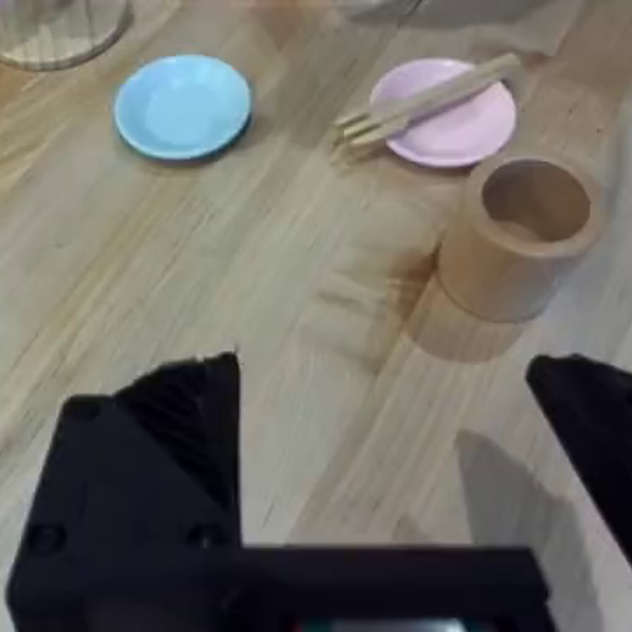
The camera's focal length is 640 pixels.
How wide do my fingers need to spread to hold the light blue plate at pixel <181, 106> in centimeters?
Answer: 7.9
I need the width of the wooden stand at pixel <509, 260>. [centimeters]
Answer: 5.2
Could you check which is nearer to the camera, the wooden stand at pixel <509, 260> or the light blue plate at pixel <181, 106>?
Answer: wooden stand
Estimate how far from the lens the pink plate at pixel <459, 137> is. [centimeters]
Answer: 35.4
